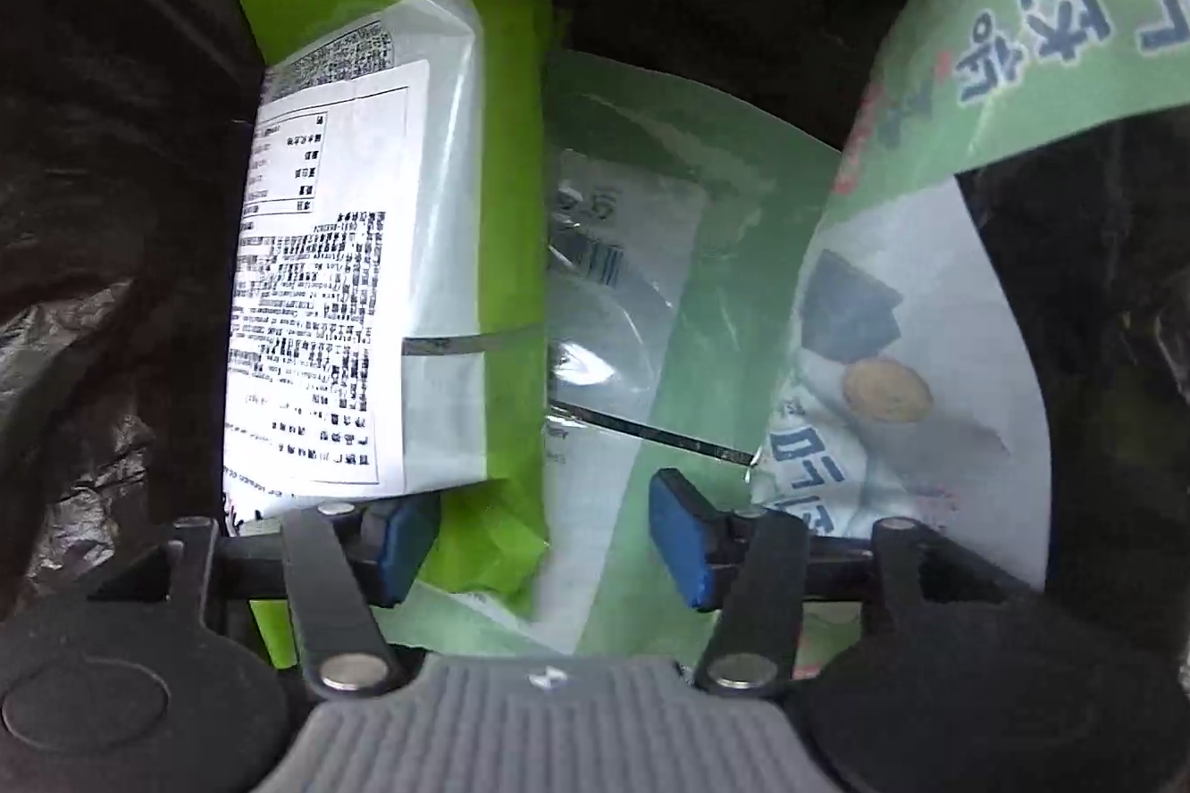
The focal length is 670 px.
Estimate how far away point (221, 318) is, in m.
0.172
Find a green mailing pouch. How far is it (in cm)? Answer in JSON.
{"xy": [387, 309], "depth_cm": 10.7}
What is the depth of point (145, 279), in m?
0.148
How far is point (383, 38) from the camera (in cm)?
11.1
